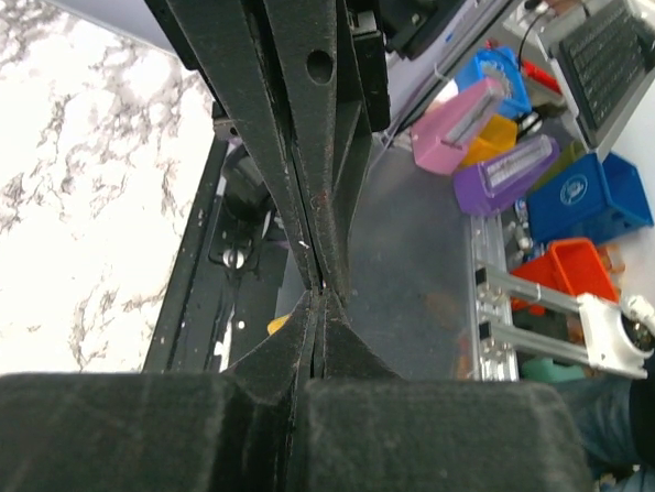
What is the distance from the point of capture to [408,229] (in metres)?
0.807

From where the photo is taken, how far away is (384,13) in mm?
466

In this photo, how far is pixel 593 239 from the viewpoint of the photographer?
2.159m

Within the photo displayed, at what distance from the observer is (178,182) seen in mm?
644

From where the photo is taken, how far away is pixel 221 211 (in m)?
0.649

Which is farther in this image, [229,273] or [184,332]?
[229,273]

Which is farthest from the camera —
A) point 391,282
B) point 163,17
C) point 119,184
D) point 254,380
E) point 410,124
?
point 410,124

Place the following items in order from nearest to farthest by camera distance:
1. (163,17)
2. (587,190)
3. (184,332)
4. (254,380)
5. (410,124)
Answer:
(254,380) → (163,17) → (184,332) → (410,124) → (587,190)

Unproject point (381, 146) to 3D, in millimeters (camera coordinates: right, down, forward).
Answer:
(109, -199, 866)

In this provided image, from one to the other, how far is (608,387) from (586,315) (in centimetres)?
24.1

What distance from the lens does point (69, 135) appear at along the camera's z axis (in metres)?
0.600

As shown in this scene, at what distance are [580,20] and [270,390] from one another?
72.8 cm

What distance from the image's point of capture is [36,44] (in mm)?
636

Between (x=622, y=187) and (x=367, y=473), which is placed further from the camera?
(x=622, y=187)

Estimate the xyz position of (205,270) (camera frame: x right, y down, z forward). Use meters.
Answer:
(-0.170, 0.034, 0.605)

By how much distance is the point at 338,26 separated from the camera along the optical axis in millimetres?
140

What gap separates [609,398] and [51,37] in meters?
1.282

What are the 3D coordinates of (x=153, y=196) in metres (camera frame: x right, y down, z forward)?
(-0.247, -0.070, 0.617)

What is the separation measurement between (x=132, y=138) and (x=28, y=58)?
0.177m

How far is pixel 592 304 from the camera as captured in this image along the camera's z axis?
88.1cm

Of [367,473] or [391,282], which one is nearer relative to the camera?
[367,473]

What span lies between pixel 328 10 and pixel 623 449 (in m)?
1.140

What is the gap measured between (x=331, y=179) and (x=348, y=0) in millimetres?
68
